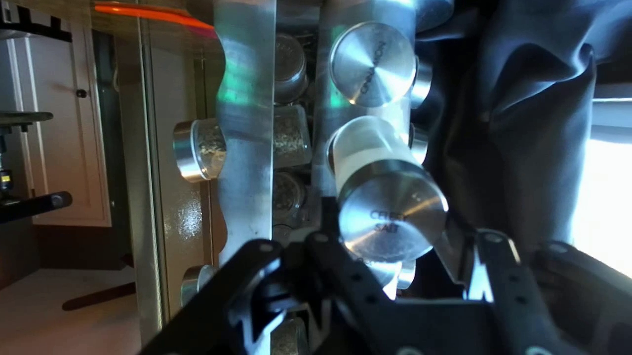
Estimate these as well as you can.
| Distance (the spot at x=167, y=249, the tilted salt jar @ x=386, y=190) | 0.9 metres |
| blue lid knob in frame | no |
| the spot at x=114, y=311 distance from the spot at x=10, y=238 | 1.3 metres |
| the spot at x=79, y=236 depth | 3.2 metres |
